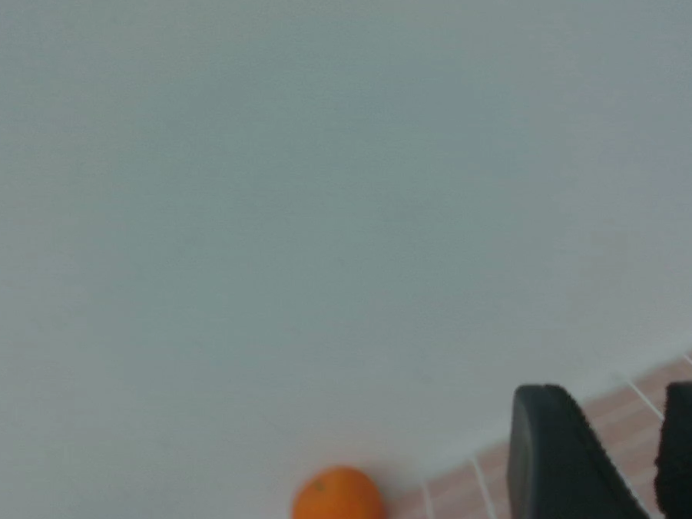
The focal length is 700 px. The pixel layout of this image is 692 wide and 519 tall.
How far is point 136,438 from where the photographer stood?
61.2 cm

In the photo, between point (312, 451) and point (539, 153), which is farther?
point (312, 451)

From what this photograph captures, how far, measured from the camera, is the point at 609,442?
517 millimetres

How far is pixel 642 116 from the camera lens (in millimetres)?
540

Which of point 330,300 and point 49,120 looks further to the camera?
point 330,300

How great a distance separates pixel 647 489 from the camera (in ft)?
1.493

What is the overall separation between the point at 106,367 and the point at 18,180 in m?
0.170

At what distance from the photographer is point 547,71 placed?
0.529 meters

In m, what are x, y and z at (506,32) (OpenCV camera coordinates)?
(0.118, -0.167, 0.517)

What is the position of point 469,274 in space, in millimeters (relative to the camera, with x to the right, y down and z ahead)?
(101, 12, 573)

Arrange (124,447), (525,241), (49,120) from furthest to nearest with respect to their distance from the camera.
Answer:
(124,447)
(525,241)
(49,120)

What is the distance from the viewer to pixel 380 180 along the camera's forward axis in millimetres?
550

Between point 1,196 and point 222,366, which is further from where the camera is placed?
point 222,366

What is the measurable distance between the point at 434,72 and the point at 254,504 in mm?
406

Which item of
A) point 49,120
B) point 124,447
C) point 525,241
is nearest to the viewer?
point 49,120

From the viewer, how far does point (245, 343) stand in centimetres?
58.8

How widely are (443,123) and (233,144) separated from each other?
6.40 inches

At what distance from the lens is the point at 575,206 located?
55.8 cm

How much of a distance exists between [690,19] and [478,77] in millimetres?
158

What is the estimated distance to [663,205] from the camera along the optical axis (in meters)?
0.559

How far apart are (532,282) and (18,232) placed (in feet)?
1.365

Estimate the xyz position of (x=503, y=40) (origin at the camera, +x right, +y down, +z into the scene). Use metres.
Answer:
(0.116, -0.161, 0.519)

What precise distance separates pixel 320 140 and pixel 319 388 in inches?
8.38
